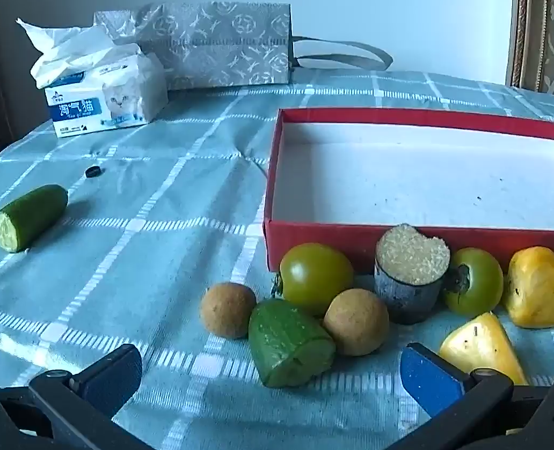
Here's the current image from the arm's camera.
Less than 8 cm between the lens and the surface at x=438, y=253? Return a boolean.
False
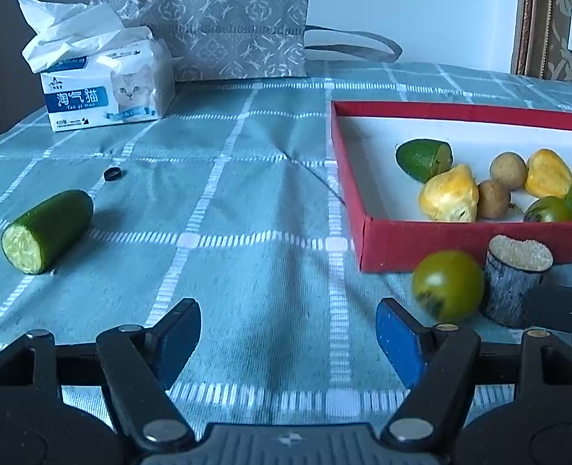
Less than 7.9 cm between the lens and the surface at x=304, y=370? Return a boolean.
False
